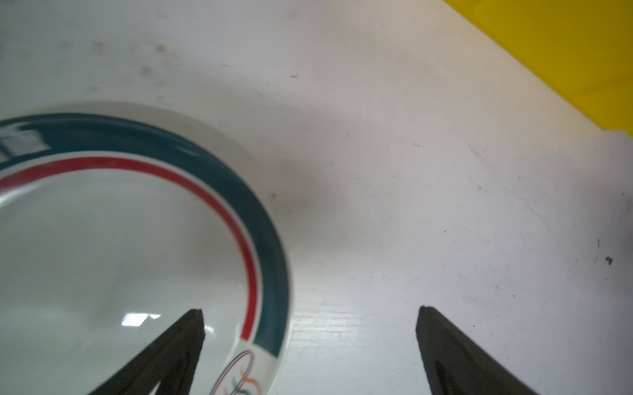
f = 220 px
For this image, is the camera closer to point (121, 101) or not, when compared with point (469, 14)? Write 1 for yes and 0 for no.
1
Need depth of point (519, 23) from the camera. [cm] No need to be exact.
About 17 centimetres
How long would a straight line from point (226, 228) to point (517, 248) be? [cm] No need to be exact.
About 26 centimetres
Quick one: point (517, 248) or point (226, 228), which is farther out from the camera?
Point (517, 248)
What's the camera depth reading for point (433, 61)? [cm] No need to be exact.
About 18 centimetres
